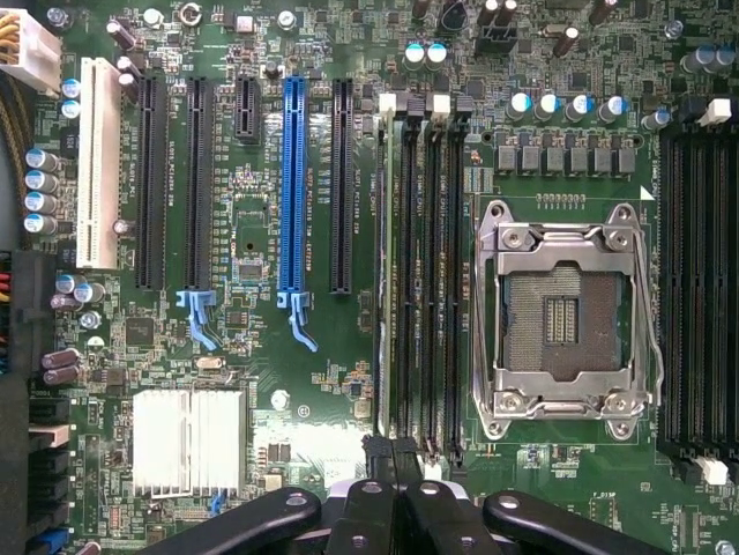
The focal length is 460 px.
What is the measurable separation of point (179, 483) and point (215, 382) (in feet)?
0.141

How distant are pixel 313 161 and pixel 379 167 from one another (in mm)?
29

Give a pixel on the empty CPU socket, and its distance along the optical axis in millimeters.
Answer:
(566, 318), 197 millimeters

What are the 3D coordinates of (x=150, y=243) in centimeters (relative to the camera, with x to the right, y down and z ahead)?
(-9.3, -1.7, 19.3)

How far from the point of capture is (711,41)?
0.665 ft

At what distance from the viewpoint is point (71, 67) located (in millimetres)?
199

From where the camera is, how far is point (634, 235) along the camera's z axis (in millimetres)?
197

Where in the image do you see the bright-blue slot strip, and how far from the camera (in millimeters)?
(293, 185), 194 millimeters

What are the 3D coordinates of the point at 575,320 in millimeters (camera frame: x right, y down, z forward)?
(90, 17, 197)

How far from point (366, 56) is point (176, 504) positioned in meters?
0.214

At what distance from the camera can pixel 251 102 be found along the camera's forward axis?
7.54 inches

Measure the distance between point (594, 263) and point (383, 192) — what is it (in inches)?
3.72

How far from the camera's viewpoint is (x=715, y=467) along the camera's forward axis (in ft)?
0.598

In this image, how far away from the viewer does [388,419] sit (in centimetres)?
19.1

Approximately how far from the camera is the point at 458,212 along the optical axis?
0.198 metres

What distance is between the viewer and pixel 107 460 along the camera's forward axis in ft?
0.646

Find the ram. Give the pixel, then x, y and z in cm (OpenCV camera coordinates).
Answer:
(388, 278), at (0.8, -0.2, 19.3)
